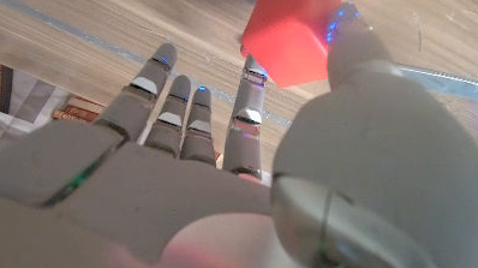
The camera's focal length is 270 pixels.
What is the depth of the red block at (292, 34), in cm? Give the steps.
Physical span ≈ 4.2 cm
Opposite edges: (254, 57), (329, 14)
Span in pixels = √((329 - 254)² + (57 - 14)²) = 86 px
Distance = focal length × physical span / span in pixels = 270 × 4.2 / 86 = 13.2 cm
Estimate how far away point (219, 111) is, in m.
0.382
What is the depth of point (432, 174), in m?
0.050
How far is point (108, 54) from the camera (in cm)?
33.3
